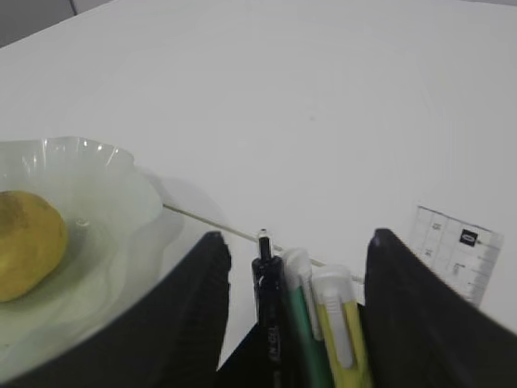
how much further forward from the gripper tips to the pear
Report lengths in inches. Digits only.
5.8

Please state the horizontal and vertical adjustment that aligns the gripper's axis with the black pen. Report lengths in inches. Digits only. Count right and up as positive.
-0.3, -1.8

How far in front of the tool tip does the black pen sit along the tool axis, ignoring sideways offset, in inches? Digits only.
1.2

